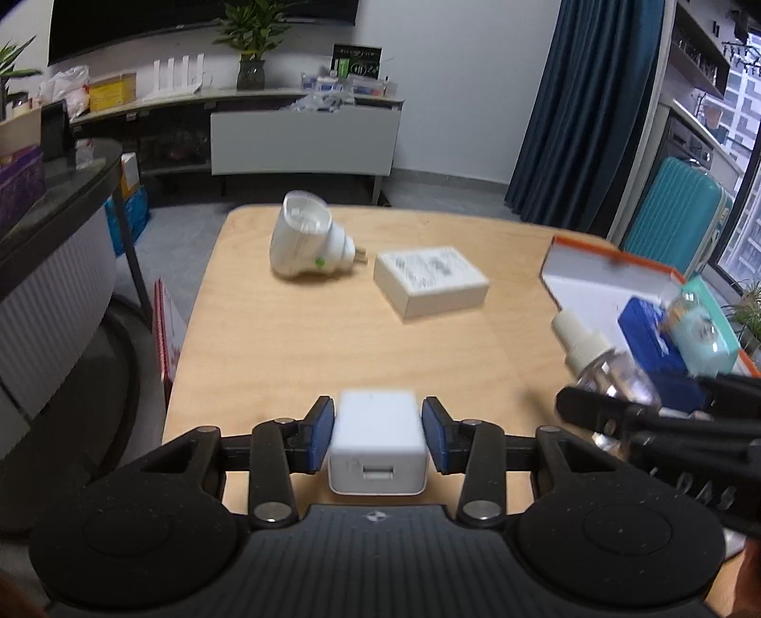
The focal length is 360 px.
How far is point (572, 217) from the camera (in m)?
1.138
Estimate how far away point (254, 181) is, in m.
1.303
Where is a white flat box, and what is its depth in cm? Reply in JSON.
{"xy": [431, 281], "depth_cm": 24.4}
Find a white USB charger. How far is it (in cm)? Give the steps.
Position in the image: (378, 440)
Edge pixels: (330, 443), (426, 443)
Size in pixels = 426 - 330 = 96 px
Physical size ~ 3.3 cm
Depth = focal length * physical size / size in pixels = 360 * 3.3 / 96 = 12.4 cm
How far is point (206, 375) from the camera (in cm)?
18.4
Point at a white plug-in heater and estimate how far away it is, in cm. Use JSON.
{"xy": [305, 245], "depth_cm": 23.4}
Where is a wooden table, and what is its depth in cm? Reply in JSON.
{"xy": [295, 342], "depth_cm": 21.4}
